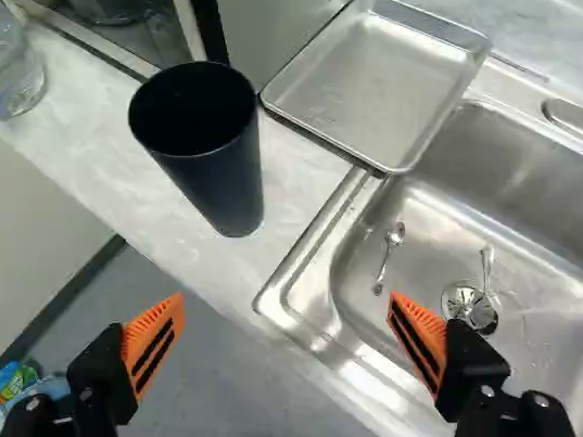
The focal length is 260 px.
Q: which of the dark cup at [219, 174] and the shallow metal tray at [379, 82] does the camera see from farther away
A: shallow metal tray
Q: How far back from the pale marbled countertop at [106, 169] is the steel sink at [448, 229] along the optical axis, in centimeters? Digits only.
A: 19.0
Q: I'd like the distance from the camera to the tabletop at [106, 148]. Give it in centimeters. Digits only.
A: 37.3
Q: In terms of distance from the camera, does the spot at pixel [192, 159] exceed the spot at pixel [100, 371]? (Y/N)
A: Y
